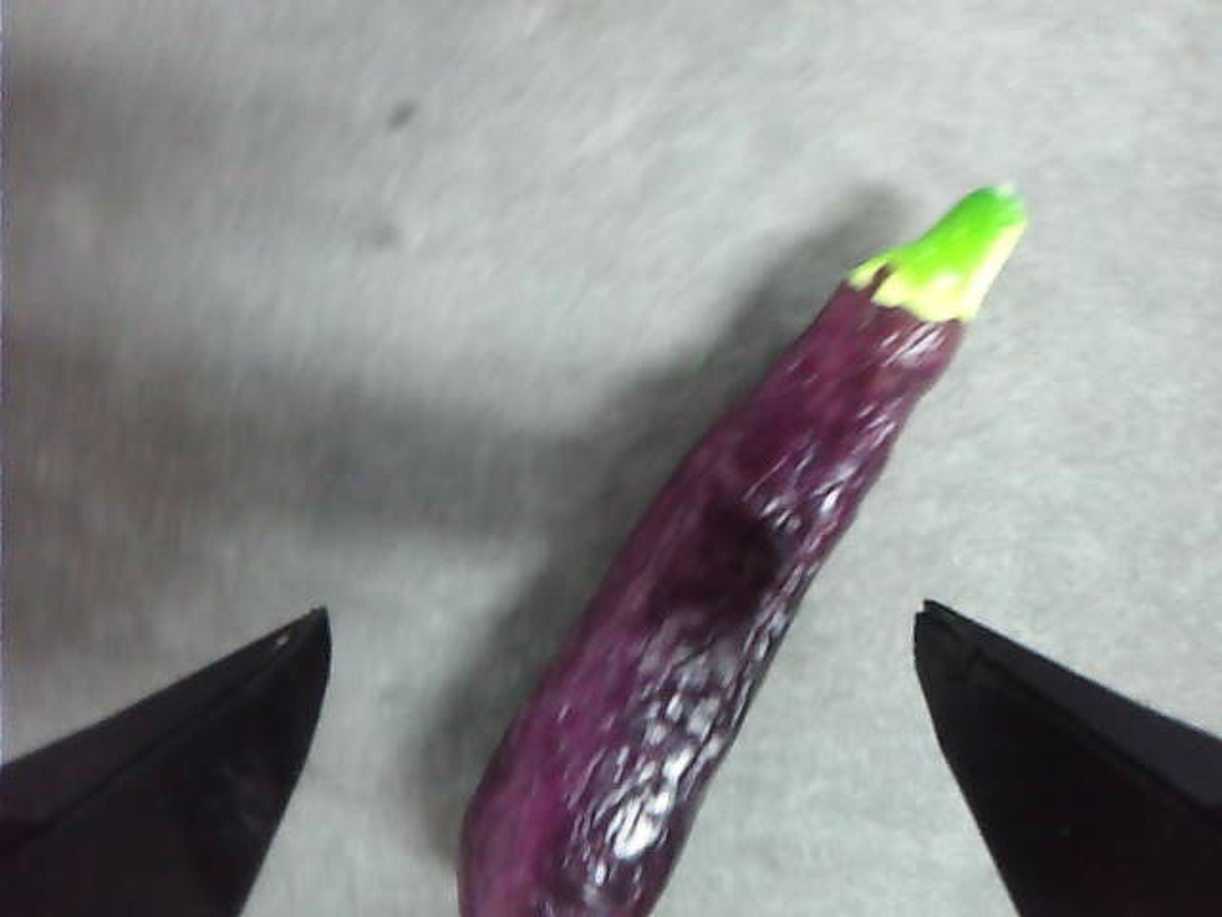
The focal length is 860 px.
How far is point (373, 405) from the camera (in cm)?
18.8
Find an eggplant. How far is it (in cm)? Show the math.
Location: (716, 614)
Endpoints: (650, 507), (804, 592)
Apparent span = √((804 - 650)² + (592 - 507)²) = 176 px
True span ≈ 3.3 cm
Distance from the camera = focal length × true span / apparent span = 860 × 3.3 / 176 = 16.1 cm
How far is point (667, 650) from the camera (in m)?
0.161
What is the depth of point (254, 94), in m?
0.184
